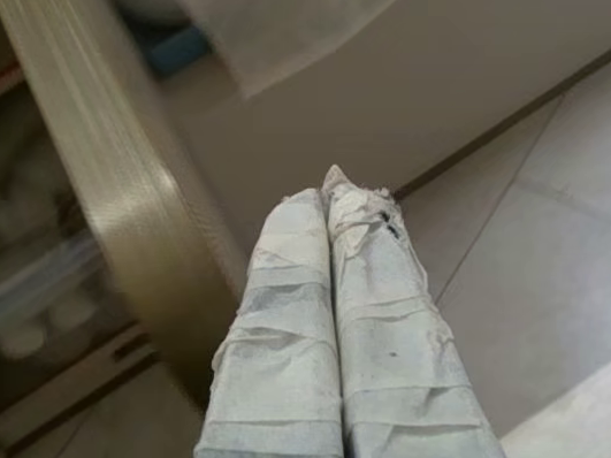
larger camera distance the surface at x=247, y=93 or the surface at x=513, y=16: surface at x=513, y=16
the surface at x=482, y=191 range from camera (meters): 1.074
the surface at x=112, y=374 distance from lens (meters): 0.985
